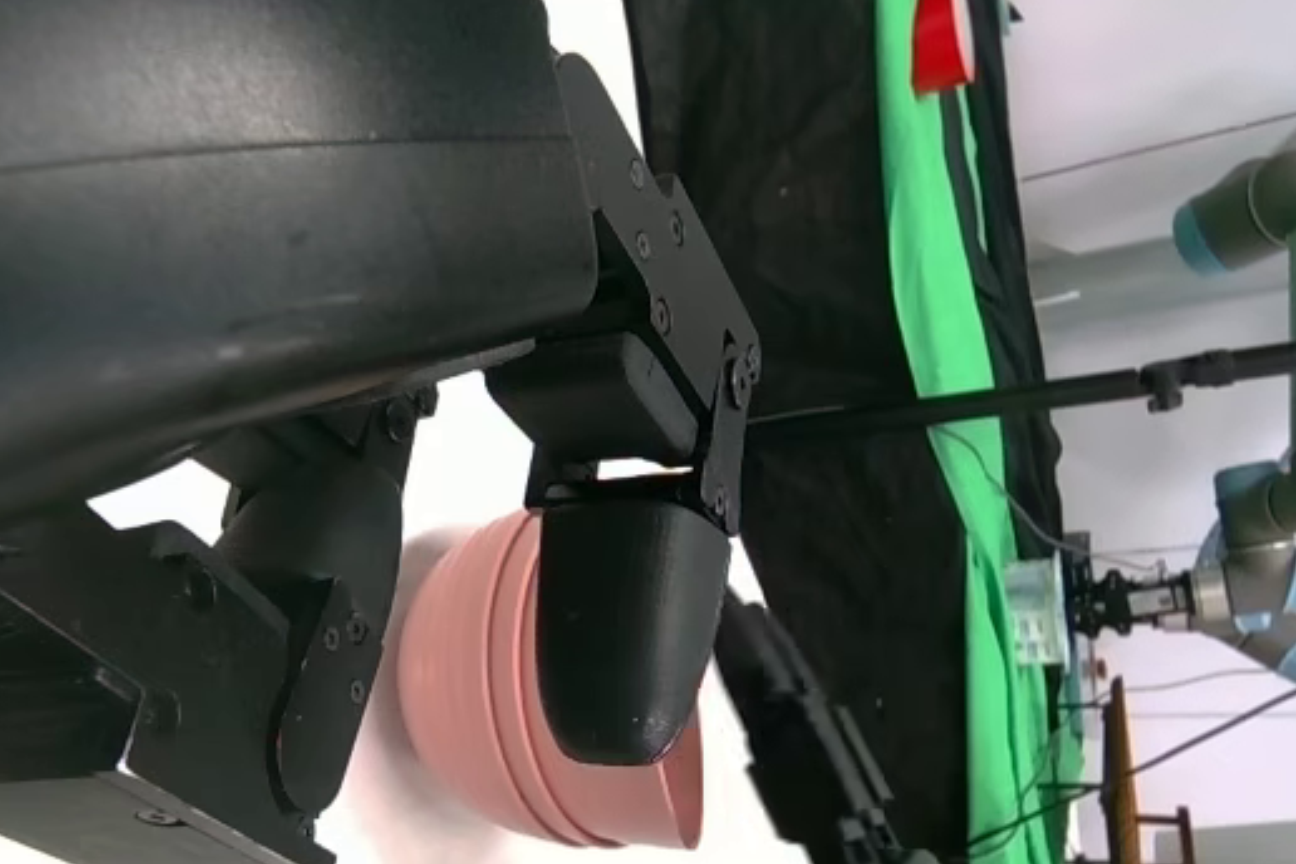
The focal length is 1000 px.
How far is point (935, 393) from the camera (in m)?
0.966
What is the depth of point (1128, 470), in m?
1.950
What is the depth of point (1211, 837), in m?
1.681
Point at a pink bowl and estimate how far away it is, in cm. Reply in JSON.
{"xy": [443, 669], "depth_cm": 31.1}
